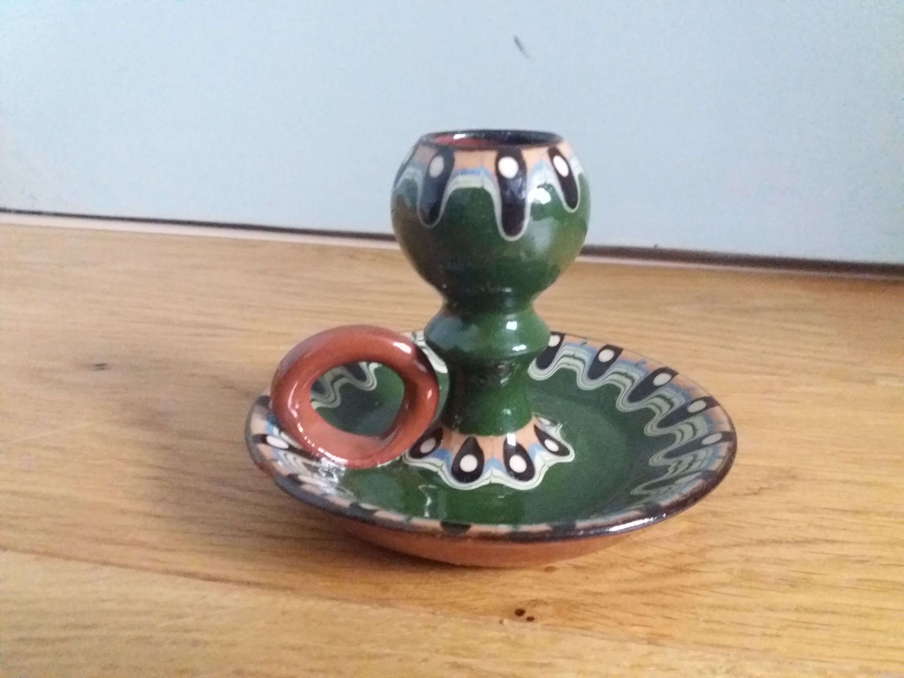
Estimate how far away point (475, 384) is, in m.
0.132
